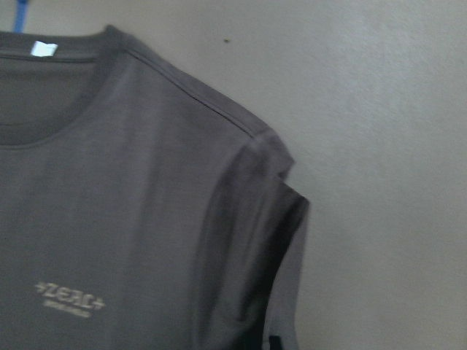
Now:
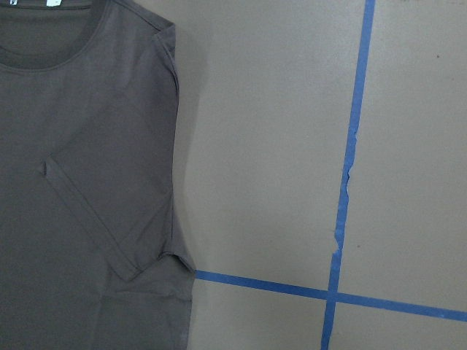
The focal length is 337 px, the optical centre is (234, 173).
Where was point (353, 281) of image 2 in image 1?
out of view
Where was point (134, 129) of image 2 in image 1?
[146, 249]
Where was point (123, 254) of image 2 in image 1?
out of view
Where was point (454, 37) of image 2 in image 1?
out of view
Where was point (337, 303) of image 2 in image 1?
out of view
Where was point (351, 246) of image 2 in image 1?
out of view
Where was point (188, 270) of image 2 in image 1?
out of view
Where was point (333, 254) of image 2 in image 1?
out of view
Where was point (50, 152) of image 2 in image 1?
[13, 276]
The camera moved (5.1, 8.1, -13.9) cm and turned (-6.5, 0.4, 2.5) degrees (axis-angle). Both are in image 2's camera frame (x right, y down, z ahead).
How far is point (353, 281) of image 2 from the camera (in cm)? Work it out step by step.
Same point in image 1: out of view, so can't triangulate
Estimated depth: about 35.6 cm
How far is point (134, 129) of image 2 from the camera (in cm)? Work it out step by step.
Same point in image 1: (146, 249)
Lens distortion: small
Corrected for the turn = (146, 249) rotated by (6.5, -0.4, -2.5) degrees = (148, 213)
Parallax in y = 213 - 129 = 84 px
Pixels from centre = 213 - 173 = 40 px
Depth = (focal length * move down - pixels from centre * move ahead) / parallax = (337 * 8.1 - 40 * (-13.9)) / 84 = (2729.7 - (-556)) / 84 = 3285.7 / 84 = 39.1 cm
